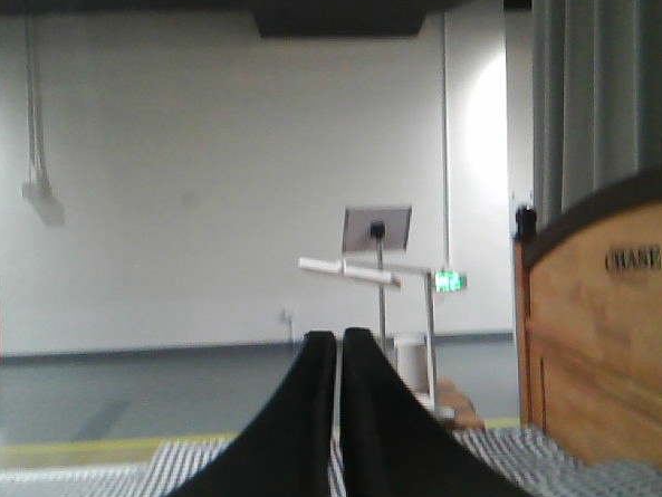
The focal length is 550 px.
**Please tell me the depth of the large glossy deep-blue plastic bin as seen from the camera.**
This photo doesn't show any large glossy deep-blue plastic bin.

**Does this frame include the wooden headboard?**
Yes.

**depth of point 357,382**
The distance from the camera to point 357,382 comes out to 10cm.

